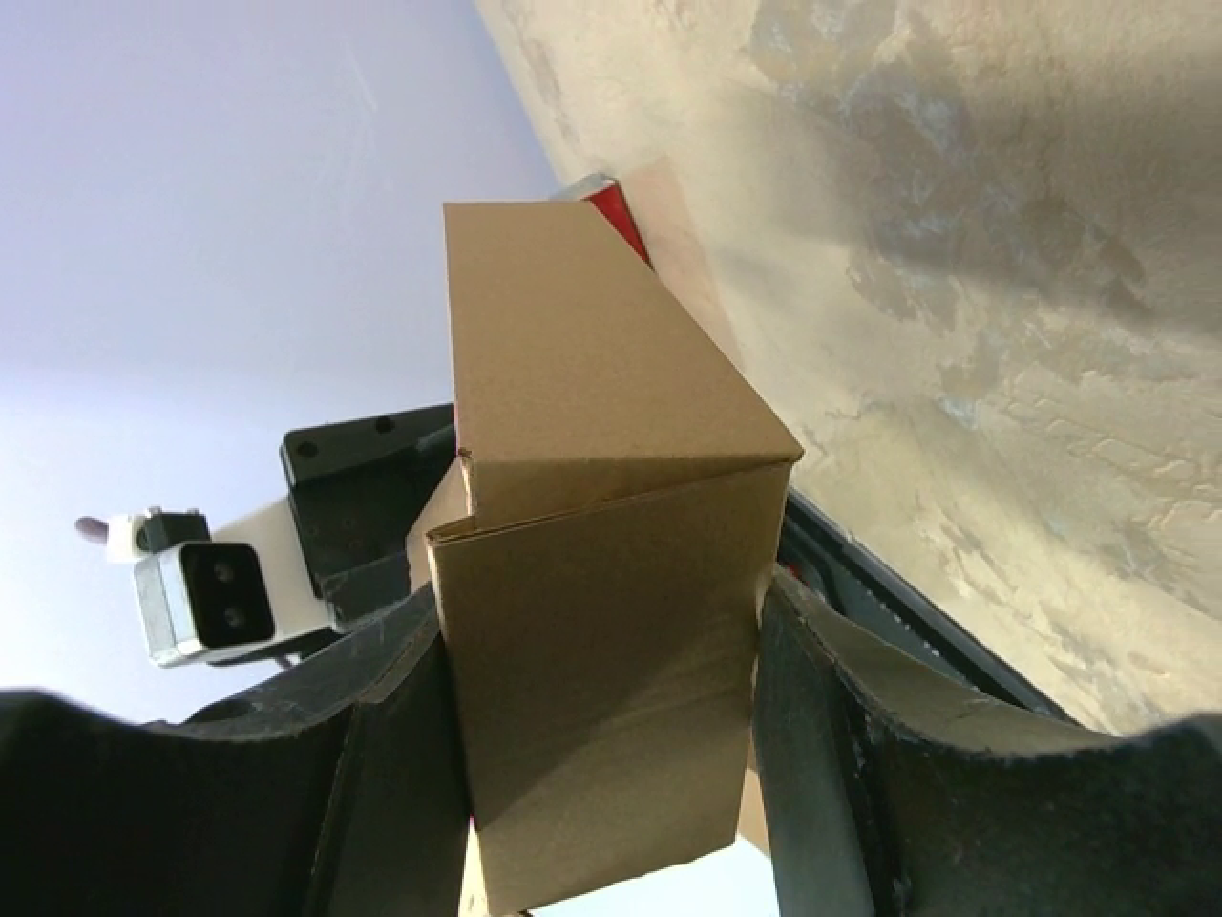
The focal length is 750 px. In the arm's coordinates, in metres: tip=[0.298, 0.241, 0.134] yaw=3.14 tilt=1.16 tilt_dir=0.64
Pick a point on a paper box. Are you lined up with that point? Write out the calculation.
Paper box: pixel (600, 581)
Going straight down, the gripper lands at: (1142, 277)
Gap right in the picture: about 0.002 m
Gap up in the picture: about 0.043 m (as if seen from straight overhead; perspective puts the point's pixel below the landing spot)
Picture right, in the arm's axes = (cos(yaw), sin(yaw)) = (cos(3.14), sin(3.14)) = (-1.000, 0.002)
Picture up, in the arm's axes = (-sin(yaw), cos(yaw)) = (-0.002, -1.000)
Move = gap right * picture right + gap up * picture up = 0.002 * (-1.000, 0.002) + 0.043 * (-0.002, -1.000) = (-0.002, -0.043) m
New position = tip + move = (0.298, 0.241) + (-0.002, -0.043) = (0.296, 0.198) m
Length of the move = sqrt((-0.002)^2 + (-0.043)^2) = 0.043 m
Lined up (within 0.02 m)? 0.043 >= 0.02, so no
